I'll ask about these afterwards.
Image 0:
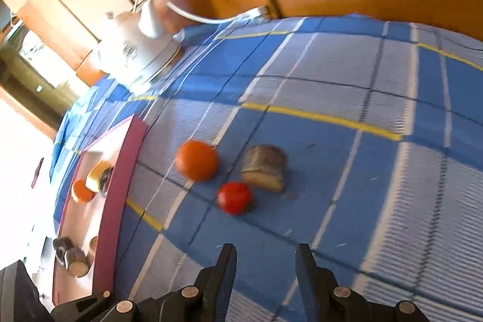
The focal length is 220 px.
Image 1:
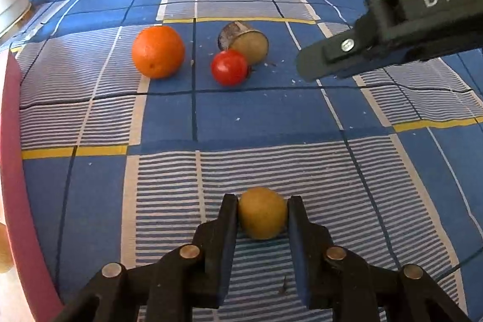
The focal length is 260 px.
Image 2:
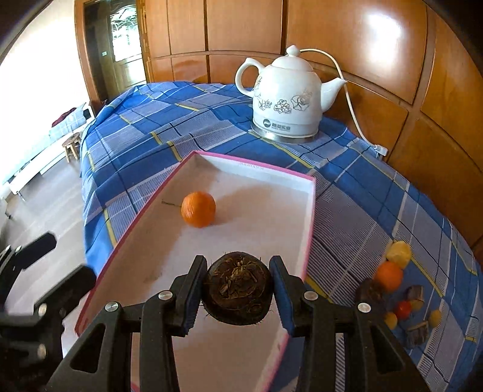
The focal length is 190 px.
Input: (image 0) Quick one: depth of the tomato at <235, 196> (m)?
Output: 0.164
